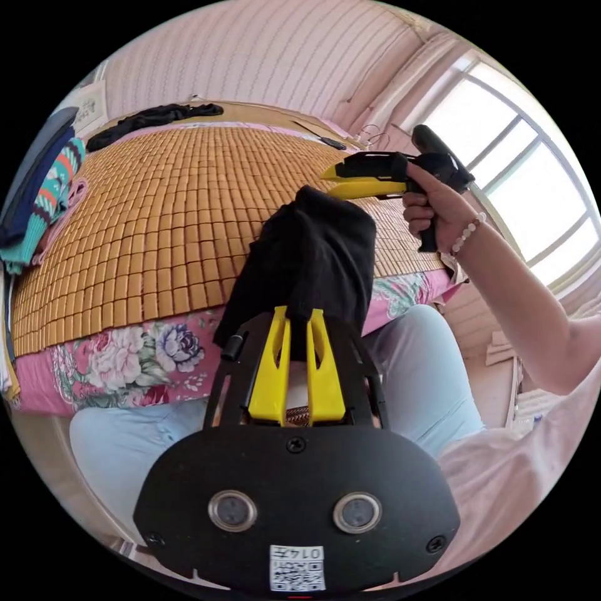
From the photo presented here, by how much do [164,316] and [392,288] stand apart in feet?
1.729

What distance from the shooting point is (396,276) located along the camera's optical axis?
0.485 meters

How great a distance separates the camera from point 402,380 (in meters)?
0.320

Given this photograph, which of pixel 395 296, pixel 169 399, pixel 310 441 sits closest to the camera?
pixel 310 441

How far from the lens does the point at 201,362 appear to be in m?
0.235

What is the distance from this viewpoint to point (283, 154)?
56.4cm

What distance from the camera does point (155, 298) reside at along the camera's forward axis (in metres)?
0.225

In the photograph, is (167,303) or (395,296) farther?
(395,296)

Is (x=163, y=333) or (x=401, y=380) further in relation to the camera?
(x=401, y=380)

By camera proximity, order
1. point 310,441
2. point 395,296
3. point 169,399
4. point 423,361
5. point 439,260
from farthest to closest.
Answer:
point 439,260 → point 395,296 → point 423,361 → point 169,399 → point 310,441

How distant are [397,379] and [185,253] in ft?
1.635

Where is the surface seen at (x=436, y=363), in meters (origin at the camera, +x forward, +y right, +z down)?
(0.294, 0.279, 0.119)

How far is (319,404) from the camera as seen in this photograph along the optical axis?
0.064m

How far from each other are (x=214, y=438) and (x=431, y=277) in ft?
2.638

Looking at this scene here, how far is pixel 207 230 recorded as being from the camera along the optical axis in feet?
1.000

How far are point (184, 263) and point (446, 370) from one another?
1.789 feet

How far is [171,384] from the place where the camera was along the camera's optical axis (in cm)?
21.2

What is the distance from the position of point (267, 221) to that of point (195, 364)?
0.303 meters

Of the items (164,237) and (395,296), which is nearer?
(164,237)

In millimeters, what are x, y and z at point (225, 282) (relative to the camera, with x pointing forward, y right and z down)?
(281, -132, -40)

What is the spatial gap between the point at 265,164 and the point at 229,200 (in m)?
0.272

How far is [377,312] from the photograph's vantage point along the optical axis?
0.421 metres

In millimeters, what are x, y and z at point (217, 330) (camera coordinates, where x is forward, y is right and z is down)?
(242, -126, 35)
